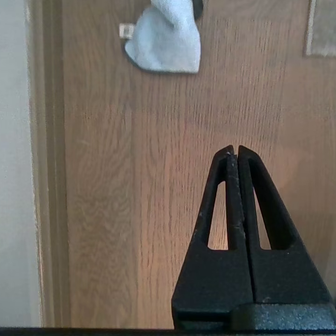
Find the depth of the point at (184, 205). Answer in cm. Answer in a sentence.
The distance between the lens and the point at (184, 205) is 55.8 cm.
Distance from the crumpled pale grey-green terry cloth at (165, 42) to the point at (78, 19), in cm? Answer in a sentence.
The straight-line distance between the point at (78, 19) and the crumpled pale grey-green terry cloth at (165, 42) is 15.8 cm.
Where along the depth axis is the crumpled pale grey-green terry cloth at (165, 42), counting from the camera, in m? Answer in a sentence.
The range from the camera to the crumpled pale grey-green terry cloth at (165, 42) is 0.457 m.
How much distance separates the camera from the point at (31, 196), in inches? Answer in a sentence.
Seen from the camera, the point at (31, 196) lies at a depth of 19.7 in.
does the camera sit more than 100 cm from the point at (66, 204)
No
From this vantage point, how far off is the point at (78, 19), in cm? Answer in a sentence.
Measured from the camera, the point at (78, 19) is 51.2 cm away.
